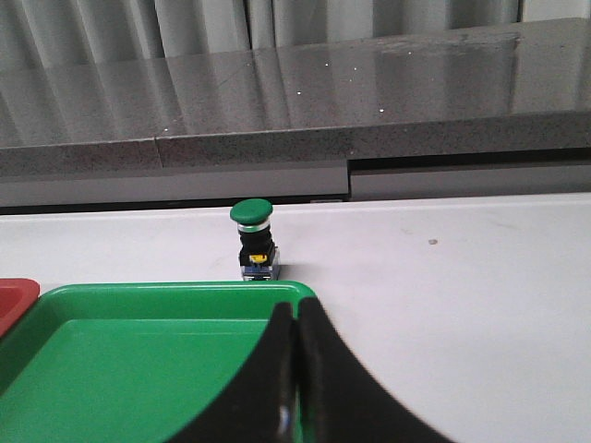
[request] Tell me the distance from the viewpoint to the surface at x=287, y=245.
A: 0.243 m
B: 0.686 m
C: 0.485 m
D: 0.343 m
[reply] C: 0.485 m
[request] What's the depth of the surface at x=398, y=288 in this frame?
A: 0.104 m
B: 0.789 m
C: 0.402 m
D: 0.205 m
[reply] C: 0.402 m
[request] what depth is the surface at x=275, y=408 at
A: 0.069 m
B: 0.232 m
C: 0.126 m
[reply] A: 0.069 m
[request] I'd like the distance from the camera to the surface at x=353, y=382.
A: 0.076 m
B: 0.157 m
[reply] A: 0.076 m
